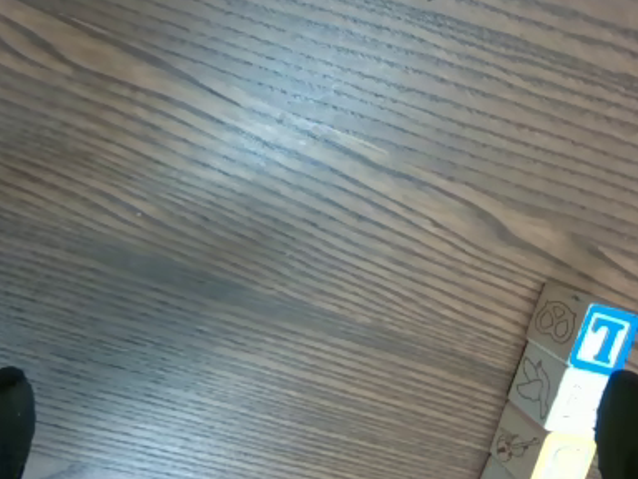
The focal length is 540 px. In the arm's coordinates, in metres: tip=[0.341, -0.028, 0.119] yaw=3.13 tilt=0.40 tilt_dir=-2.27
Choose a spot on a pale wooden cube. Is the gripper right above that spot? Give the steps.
Pale wooden cube: at (544, 456)
Spot straight below the gripper: (221, 246)
Error right in the image ≈ 0.138 m
Error up in the image ≈ -0.096 m
Image right, in the arm's axes = (cos(yaw), sin(yaw)) = (cos(3.13), sin(3.13)) = (-1.000, 0.012)
Image up, in the arm's axes = (-sin(yaw), cos(yaw)) = (-0.012, -1.000)
Move = error right × image right + error up × image up = 0.138 × (-1.000, 0.012) + (-0.096) × (-0.012, -1.000) = (-0.137, 0.098) m
New position = tip + move = (0.341, -0.028) + (-0.137, 0.098) = (0.204, 0.070) m
Length of the move = √((-0.137)² + 0.098²) = 0.168 m
Lined up (within 0.02 m)? 0.168 ≥ 0.02, so no
